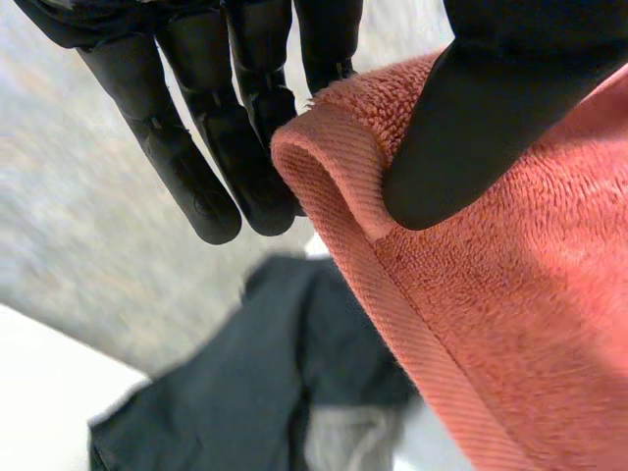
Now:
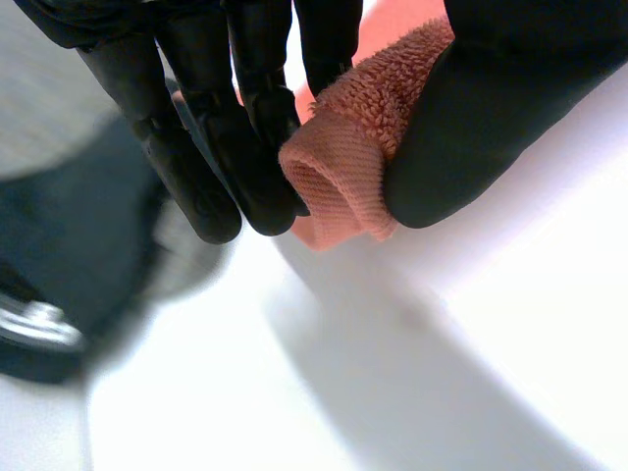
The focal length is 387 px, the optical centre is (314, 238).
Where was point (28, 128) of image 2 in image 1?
[166, 312]
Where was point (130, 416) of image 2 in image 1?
out of view
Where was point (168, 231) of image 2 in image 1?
[322, 453]
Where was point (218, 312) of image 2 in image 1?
out of view
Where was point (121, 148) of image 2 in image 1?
[262, 356]
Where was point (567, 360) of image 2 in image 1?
out of view
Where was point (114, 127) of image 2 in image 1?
[251, 326]
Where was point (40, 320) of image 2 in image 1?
out of view
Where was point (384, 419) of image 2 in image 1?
out of view
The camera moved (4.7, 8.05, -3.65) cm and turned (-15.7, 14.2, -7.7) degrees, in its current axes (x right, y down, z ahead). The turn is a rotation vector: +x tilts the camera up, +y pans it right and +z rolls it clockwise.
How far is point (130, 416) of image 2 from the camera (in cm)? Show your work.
Same point in image 1: out of view, so can't triangulate
Depth: about 30.1 cm
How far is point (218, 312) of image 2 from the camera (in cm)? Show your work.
Same point in image 1: out of view, so can't triangulate
Depth: about 30.9 cm
